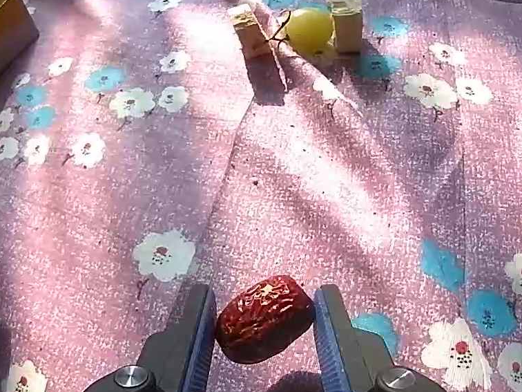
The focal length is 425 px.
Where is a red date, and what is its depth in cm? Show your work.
Position in the image: (264, 317)
Endpoints: (221, 350), (305, 292)
Size in the image = √((305 − 221)² + (350 − 292)²) = 102 px
Physical size ≈ 2.9 cm
Depth = focal length × physical size / size in the image = 425 × 2.9 / 102 = 12.1 cm
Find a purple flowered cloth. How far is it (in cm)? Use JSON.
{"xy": [505, 155], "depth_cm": 16.2}
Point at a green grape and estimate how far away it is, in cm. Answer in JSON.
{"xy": [310, 29], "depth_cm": 20.5}
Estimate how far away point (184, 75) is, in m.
0.220
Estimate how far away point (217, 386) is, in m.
0.130
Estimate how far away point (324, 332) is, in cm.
10.1
